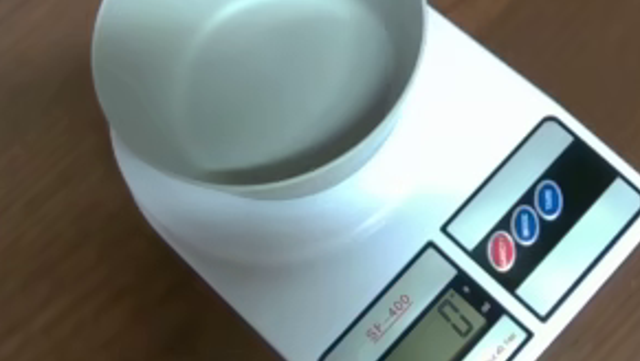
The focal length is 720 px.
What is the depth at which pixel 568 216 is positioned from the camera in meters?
0.281

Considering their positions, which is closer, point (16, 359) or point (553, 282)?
point (553, 282)

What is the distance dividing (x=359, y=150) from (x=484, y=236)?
7.4 centimetres

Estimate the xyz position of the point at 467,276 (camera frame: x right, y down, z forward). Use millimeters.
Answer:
(59, 38, 278)

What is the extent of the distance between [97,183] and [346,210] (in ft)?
0.421

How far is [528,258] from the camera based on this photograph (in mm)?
278

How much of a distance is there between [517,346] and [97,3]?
0.875 ft

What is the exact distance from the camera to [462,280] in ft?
0.912

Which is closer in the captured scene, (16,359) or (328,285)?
(328,285)

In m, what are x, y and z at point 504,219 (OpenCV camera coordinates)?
(0.075, 0.016, 0.283)

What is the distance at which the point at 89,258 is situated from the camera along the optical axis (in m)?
0.332

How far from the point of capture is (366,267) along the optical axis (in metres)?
0.284

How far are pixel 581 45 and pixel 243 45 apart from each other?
152 mm

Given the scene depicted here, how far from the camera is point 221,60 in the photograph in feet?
1.003

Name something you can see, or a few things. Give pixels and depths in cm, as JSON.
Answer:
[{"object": "bowl", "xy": [260, 58], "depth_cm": 30.4}, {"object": "scale", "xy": [561, 208], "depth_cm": 28.2}]

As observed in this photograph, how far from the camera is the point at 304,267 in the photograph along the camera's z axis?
287 millimetres

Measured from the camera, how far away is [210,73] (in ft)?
0.999

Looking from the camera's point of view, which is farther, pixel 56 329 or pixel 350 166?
pixel 56 329
